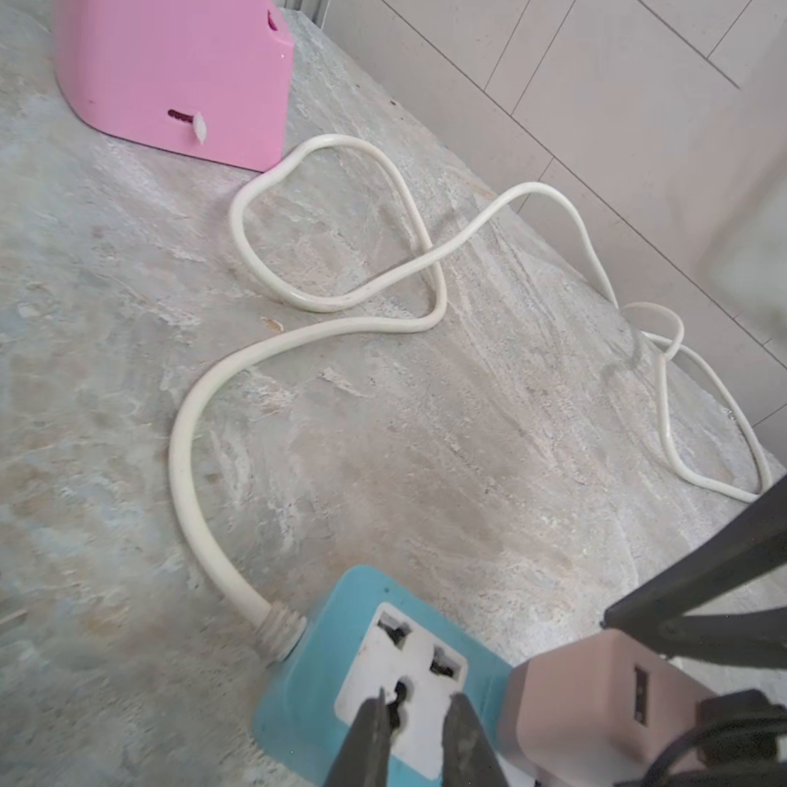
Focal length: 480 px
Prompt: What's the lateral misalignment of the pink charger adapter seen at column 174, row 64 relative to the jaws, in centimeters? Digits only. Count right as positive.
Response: -12.4

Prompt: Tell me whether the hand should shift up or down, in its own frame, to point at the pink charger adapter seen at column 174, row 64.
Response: up

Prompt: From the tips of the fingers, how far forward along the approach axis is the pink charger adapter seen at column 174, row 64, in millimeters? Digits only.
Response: 238

